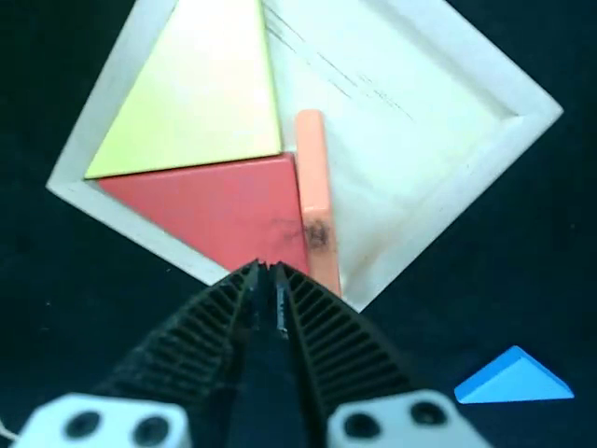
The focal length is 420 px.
Measure how far the square wooden tray located at (540, 114) and the large red triangle located at (215, 210) are from each other. (in inches)
=> 4.5
What's the z-distance of the large red triangle located at (215, 210) from the camera, in inches?
=> 6.0
which is deeper the small light-blue triangle located at (513, 381) or the square wooden tray located at (540, 114)
=> small light-blue triangle
Need the closer of the large yellow triangle located at (201, 104) and point (359, 232) to the camera.
=> large yellow triangle located at (201, 104)
point (317, 30) further than 11 inches from cam
=> no
